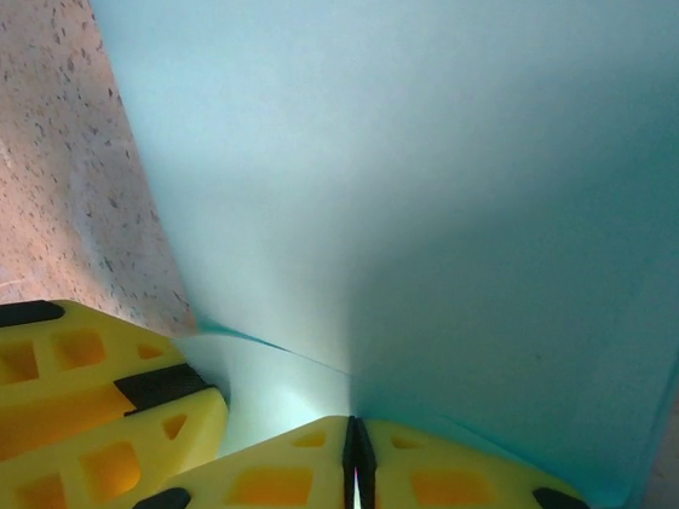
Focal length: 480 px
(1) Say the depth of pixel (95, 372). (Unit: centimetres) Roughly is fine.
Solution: approximately 10 centimetres
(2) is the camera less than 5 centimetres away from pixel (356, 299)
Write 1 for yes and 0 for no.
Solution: 0
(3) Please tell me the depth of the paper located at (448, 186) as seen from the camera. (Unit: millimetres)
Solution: approximately 61 millimetres
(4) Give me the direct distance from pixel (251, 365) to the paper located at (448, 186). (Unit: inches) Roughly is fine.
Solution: approximately 3 inches
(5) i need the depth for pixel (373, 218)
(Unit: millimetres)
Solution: approximately 71 millimetres
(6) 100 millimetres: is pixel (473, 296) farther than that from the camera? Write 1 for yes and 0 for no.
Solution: 0
